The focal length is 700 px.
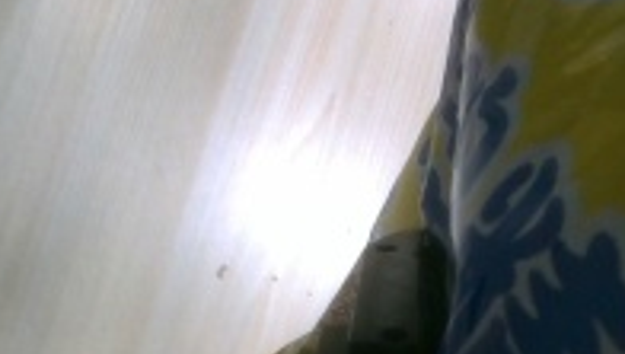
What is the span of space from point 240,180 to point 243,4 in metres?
0.068

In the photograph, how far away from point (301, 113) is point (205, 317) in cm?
9.7

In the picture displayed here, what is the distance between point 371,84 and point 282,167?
3.12 inches

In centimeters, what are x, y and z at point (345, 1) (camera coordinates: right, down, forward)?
(1.6, -7.8, 32.2)

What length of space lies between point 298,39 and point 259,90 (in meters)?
0.030

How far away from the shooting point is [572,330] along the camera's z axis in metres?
0.060

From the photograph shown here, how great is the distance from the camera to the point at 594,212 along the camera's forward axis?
6.1 cm

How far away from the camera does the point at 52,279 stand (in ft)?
0.725

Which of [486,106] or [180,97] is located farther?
[180,97]

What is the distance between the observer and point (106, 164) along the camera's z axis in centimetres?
22.9

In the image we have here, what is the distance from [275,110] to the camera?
296 millimetres

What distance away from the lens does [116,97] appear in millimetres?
227

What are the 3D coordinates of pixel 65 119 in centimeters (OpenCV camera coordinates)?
(-6.9, -1.6, 21.3)

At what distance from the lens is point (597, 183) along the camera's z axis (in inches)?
2.41

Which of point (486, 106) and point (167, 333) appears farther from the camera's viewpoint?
point (167, 333)

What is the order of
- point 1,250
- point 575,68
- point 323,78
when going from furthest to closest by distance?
point 323,78
point 1,250
point 575,68

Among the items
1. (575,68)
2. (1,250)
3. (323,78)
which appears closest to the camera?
(575,68)

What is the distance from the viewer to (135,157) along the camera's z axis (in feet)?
0.781

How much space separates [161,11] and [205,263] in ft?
0.320

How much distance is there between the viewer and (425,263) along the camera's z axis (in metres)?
0.104

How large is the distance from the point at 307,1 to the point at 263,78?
1.58 inches

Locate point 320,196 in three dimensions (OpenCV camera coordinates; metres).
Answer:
(0.005, 0.010, 0.343)

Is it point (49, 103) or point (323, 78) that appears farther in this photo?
point (323, 78)
